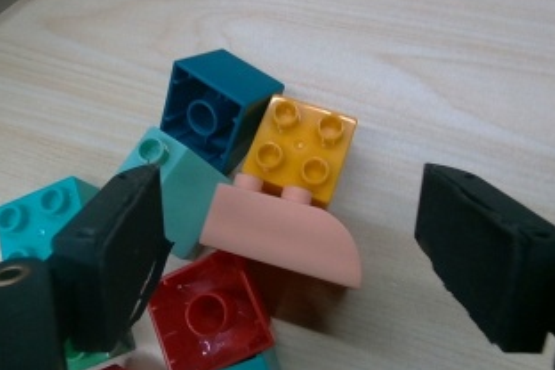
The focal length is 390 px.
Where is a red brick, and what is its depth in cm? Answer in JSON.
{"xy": [210, 313], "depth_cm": 11.9}
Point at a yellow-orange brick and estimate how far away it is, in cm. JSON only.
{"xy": [299, 150], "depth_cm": 13.1}
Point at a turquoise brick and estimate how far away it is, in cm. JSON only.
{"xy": [36, 212], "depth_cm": 13.6}
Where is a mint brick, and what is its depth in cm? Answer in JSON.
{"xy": [178, 189], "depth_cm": 12.7}
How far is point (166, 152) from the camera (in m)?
0.124
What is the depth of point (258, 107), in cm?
13.6
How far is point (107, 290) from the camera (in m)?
0.064
